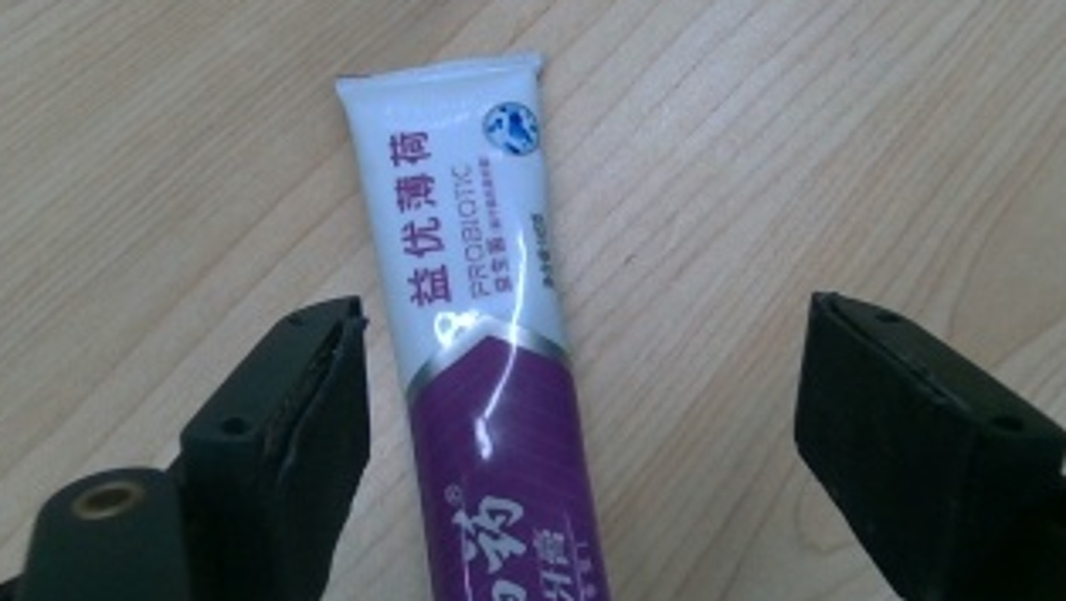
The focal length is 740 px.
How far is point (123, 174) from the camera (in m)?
0.17
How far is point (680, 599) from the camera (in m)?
0.15
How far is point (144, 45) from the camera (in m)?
0.18
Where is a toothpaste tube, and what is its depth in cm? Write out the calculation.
Position in the image: (443, 117)
Edges: (410, 402), (571, 380)
Apparent size = √((571 − 410)² + (402 − 380)²) = 162 px
Real size ≈ 3.1 cm
Distance from the camera = focal length × real size / apparent size = 740 × 3.1 / 162 = 14.2 cm
